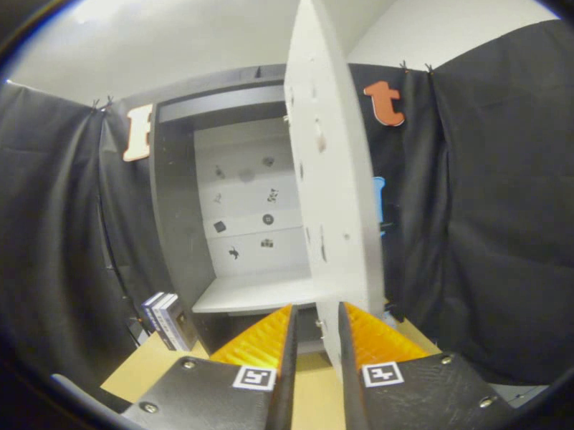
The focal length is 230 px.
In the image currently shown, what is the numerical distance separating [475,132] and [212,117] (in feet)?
3.712

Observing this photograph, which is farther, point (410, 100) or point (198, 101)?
point (410, 100)

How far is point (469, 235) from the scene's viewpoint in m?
0.920

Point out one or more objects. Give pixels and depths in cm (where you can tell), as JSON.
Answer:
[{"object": "grey cabinet", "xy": [176, 233], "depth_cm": 59.7}, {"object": "pale shelf", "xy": [256, 294], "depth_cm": 63.3}, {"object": "light wooden tabletop", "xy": [141, 376]}]

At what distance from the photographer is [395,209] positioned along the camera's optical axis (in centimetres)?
105.7

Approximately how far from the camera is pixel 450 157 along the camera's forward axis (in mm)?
993

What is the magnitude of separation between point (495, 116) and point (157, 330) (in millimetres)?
1779

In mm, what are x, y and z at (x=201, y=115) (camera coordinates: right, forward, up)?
(-242, 554, 304)

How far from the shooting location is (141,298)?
98.6cm

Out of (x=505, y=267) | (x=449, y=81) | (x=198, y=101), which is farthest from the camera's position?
(x=449, y=81)

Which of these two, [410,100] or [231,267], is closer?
[231,267]

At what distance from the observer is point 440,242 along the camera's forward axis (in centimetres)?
108.1

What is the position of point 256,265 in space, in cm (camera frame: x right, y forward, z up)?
(-11.4, 84.1, -21.0)

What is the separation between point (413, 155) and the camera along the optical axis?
102.2 centimetres

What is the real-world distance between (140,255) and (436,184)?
156.2 centimetres

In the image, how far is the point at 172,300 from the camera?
2.651ft

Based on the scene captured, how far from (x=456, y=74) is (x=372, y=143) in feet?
2.263

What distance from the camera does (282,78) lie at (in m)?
0.510
